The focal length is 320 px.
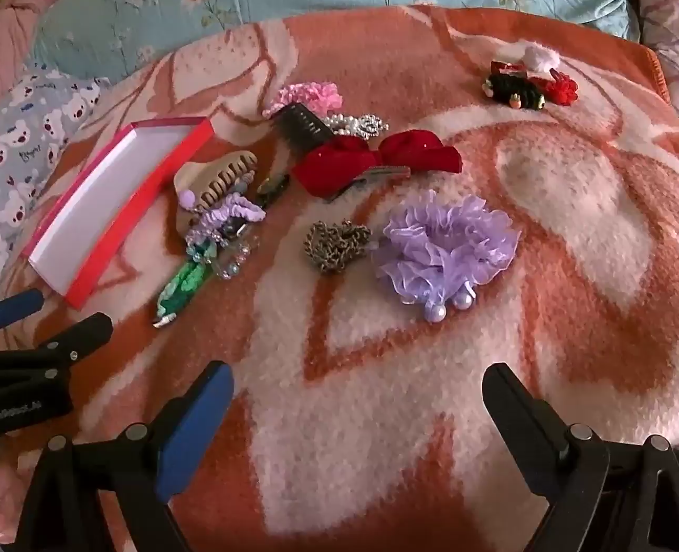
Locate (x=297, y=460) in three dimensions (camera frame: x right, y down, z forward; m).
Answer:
(-0.022, 0.093, 0.143)

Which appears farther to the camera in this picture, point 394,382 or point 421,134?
point 421,134

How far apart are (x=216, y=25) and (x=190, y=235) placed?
1.673 feet

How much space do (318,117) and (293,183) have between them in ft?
0.32

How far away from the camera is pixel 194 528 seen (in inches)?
5.11

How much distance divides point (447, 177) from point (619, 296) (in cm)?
15.6

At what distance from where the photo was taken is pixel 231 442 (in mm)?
153

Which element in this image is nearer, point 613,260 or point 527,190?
point 613,260

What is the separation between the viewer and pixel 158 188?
0.33 metres

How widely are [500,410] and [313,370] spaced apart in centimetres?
10.4

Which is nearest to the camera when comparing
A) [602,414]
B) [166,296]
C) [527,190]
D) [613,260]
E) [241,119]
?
[602,414]

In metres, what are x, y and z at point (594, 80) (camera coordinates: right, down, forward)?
(0.362, -0.282, 0.288)

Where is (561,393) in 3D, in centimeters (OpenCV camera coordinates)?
(11.5, 6.2, 13.0)

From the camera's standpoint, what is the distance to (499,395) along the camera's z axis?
8.8 centimetres

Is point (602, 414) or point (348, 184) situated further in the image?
point (348, 184)

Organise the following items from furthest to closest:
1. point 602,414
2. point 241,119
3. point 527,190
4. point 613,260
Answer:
1. point 241,119
2. point 527,190
3. point 613,260
4. point 602,414

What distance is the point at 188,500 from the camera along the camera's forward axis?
0.459 feet

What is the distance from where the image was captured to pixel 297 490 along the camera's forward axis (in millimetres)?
135

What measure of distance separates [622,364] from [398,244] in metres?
0.15

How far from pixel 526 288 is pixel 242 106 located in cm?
43.4

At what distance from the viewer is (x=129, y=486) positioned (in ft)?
0.16

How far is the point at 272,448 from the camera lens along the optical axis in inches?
5.83

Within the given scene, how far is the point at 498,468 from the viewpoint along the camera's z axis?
0.12 metres
